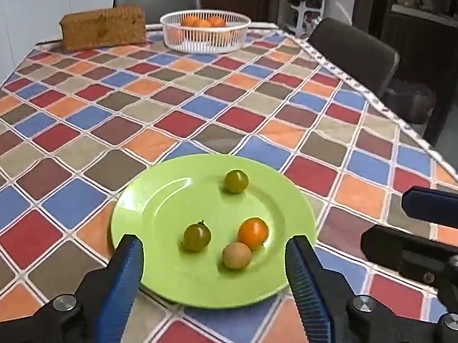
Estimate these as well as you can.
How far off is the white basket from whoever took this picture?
Its depth is about 83.2 centimeters.
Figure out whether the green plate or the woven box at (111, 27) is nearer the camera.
The closer one is the green plate.
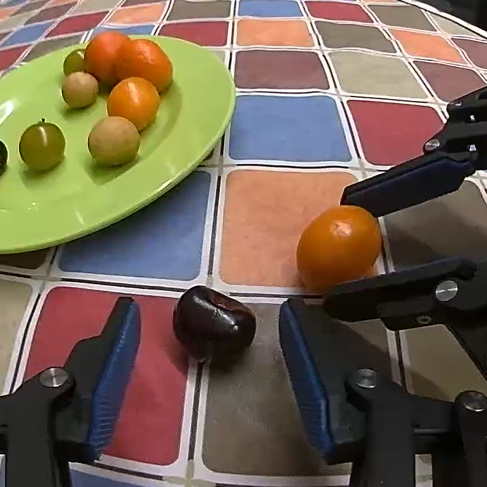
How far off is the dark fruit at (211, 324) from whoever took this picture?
Its depth is about 12.2 centimeters.
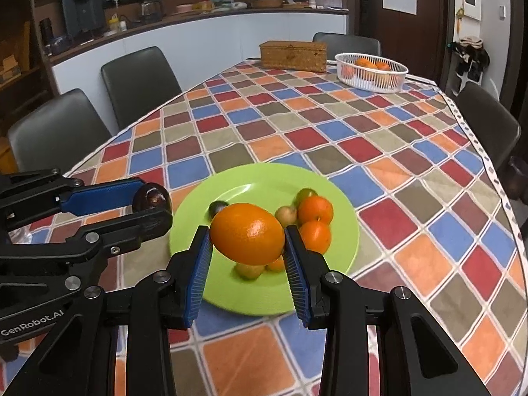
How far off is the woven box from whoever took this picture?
Its depth is about 79.8 centimeters.
